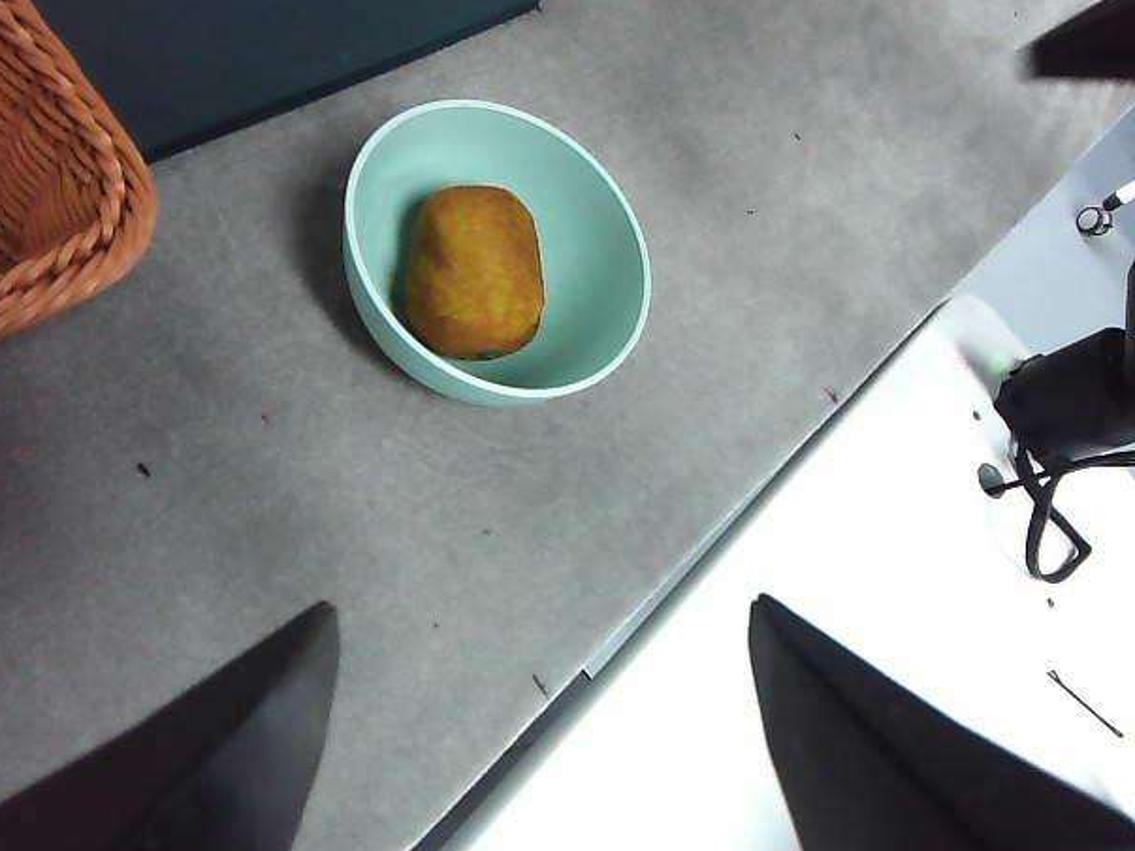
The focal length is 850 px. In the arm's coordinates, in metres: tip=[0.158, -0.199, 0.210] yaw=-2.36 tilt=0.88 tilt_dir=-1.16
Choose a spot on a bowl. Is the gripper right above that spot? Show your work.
Bowl: pixel (460, 142)
Where the gripper would land: (323, 738)
Gap right in the picture: about 0.023 m
Gap up in the picture: about 0.219 m
Picture right, in the arm's axes = (cos(yaw), sin(yaw)) = (cos(-2.36), sin(-2.36)) = (-0.710, -0.704)
Picture up, in the arm's axes = (-sin(yaw), cos(yaw)) = (0.704, -0.710)
Move = gap right * picture right + gap up * picture up = 0.023 * (-0.710, -0.704) + 0.219 * (0.704, -0.710) = (0.138, -0.172) m
Target = tip + move = (0.158, -0.199) + (0.138, -0.172) = (0.296, -0.371) m
Length of the move = sqrt(0.138^2 + (-0.172)^2) = 0.221 m
Lined up (within 0.02 m)? 0.221 >= 0.02, so no
